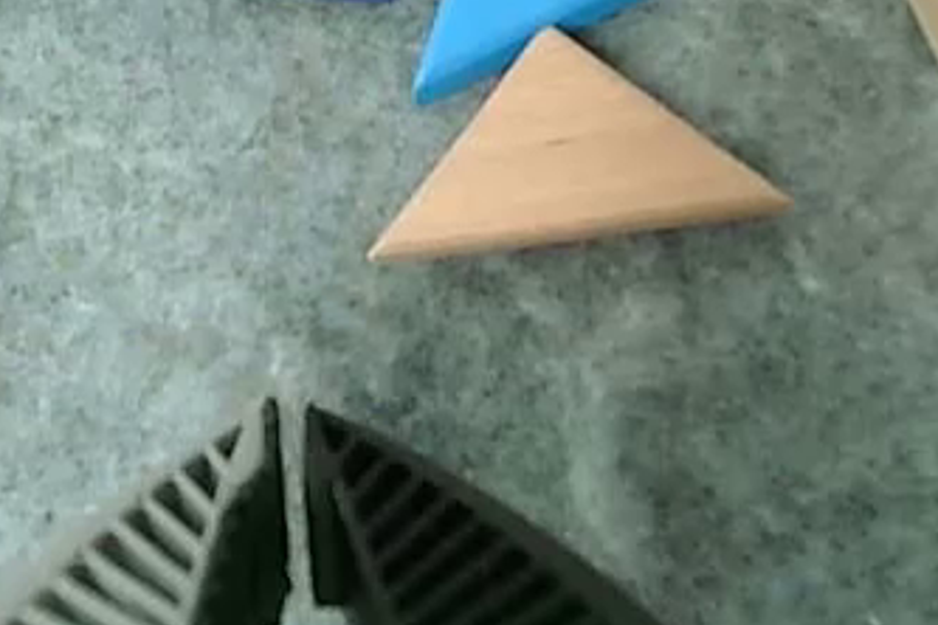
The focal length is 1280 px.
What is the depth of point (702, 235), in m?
0.151
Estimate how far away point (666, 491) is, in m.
0.147
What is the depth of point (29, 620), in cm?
9.7
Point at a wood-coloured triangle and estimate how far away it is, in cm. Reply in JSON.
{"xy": [576, 161], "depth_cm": 14.7}
